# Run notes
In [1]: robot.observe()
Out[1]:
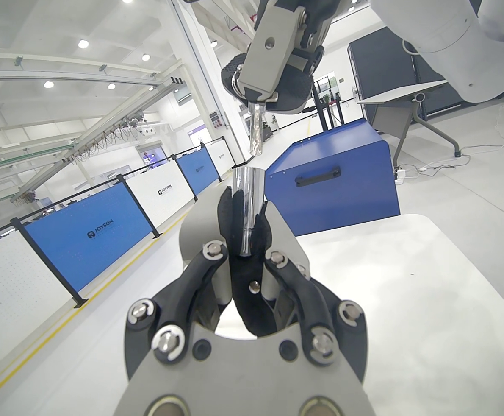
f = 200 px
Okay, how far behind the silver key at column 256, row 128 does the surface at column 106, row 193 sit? 2.96 metres
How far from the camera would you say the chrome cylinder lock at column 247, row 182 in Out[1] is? 0.12 metres
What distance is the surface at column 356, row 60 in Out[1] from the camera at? 3.29 metres
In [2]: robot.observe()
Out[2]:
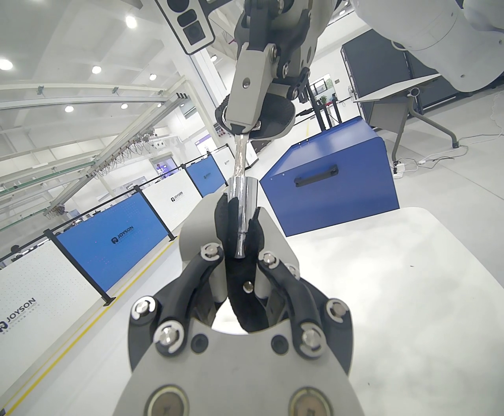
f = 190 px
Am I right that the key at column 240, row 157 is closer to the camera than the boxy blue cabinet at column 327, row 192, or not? yes
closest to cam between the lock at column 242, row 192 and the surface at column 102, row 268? the lock at column 242, row 192
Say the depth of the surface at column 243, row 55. 0.12 metres
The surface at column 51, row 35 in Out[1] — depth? 3.05 metres
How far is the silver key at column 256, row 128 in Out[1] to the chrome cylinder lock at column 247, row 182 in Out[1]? 0.04 metres
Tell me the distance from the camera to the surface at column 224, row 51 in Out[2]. 5.37 metres
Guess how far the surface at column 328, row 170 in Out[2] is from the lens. 0.59 metres
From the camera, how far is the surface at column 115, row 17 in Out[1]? 3.47 metres
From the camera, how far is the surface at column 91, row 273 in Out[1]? 2.80 metres
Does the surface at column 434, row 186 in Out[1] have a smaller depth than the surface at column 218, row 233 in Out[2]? no
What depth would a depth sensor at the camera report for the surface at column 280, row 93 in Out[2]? 0.14 metres
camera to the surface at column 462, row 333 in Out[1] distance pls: 0.27 metres
